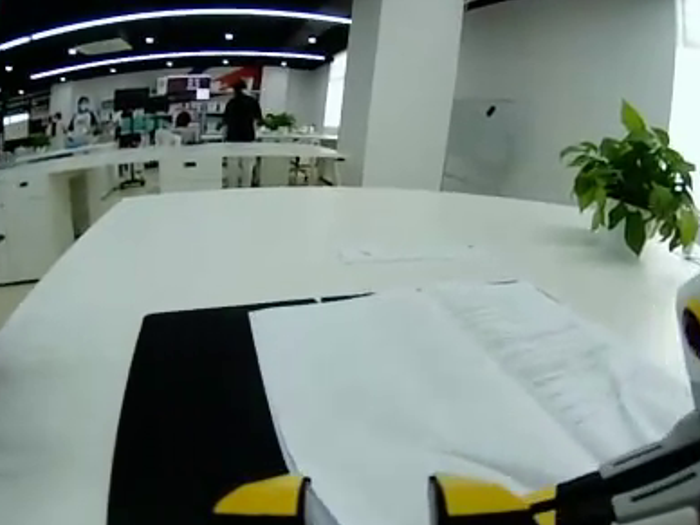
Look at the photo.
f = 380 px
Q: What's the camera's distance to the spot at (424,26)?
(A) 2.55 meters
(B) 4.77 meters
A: A
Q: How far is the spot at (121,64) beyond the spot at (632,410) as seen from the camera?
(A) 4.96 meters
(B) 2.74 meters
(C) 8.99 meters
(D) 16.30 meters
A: A
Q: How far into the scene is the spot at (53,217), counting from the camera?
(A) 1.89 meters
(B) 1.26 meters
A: A
